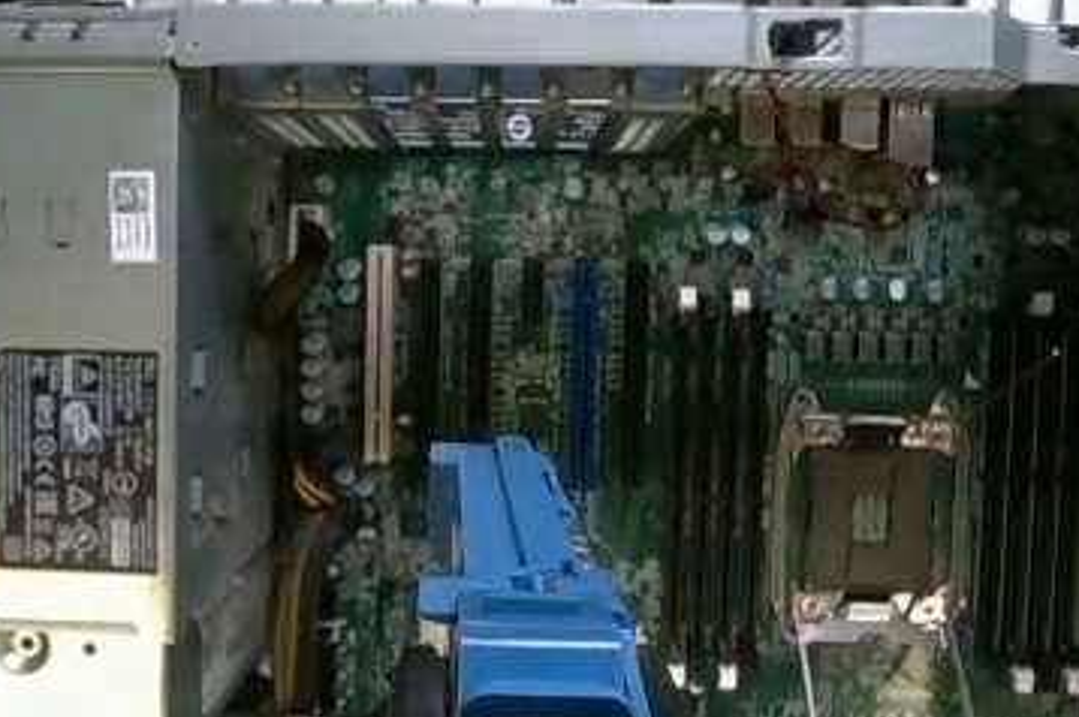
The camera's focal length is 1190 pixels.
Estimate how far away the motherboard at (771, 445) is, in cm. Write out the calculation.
Physical span ≈ 31.5 cm
Edges: (289, 418), (1074, 462)
Span in the image = √((1074 − 289)² + (462 − 418)²) = 786 px
Distance = focal length × physical span ÷ span in the image = 1190 × 31.5 ÷ 786 = 47.7 cm
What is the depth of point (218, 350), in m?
0.389
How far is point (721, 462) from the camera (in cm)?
47.7
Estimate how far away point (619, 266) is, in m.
0.478
